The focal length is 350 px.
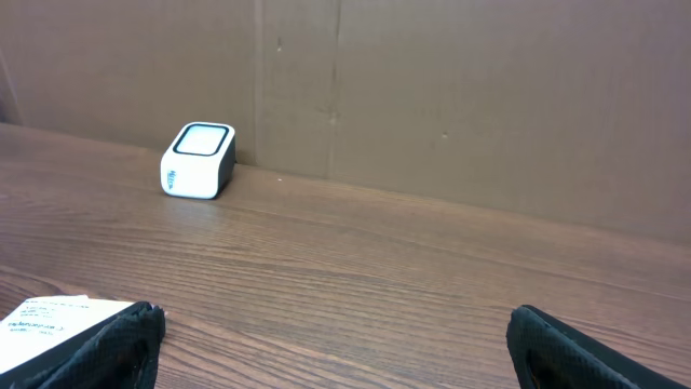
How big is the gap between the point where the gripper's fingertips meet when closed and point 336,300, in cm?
28.8

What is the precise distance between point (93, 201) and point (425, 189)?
0.533 metres

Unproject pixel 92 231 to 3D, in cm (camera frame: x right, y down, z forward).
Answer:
(-31.9, 4.9, 44.3)

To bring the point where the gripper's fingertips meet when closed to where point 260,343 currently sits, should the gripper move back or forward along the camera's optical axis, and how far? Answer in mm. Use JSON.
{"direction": "forward", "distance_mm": 218}

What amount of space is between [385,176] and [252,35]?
33.8 centimetres

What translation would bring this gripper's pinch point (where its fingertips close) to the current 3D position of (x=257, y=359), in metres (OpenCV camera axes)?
(-0.072, 0.107, 0.203)

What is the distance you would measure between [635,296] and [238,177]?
0.612m

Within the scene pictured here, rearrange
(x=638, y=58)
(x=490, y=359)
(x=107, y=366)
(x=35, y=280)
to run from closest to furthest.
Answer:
(x=107, y=366), (x=490, y=359), (x=35, y=280), (x=638, y=58)

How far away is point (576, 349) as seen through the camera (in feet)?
0.233

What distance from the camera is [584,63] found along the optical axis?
1.642ft

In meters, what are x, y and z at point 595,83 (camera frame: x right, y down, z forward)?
(0.370, -0.160, 0.507)

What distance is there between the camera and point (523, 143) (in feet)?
1.849

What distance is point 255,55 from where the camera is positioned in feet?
2.001

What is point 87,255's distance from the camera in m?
0.400

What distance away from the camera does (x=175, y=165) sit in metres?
0.530

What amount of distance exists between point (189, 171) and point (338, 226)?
9.50 inches

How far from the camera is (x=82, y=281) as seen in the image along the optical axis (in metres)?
0.361

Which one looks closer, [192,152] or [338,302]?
[338,302]

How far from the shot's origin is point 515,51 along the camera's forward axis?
515mm

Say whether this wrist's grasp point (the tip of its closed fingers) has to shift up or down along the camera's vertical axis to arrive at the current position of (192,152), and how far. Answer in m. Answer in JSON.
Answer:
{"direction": "up", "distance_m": 0.097}

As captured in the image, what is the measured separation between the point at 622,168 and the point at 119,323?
0.679 metres

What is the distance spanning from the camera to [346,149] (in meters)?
0.638

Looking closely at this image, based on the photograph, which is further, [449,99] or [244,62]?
[244,62]

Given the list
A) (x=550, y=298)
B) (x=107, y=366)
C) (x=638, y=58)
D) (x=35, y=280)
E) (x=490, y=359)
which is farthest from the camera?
(x=638, y=58)

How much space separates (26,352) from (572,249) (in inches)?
24.66

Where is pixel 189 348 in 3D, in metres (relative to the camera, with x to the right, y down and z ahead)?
(-0.132, 0.135, 0.301)

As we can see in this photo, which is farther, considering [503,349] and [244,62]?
[244,62]
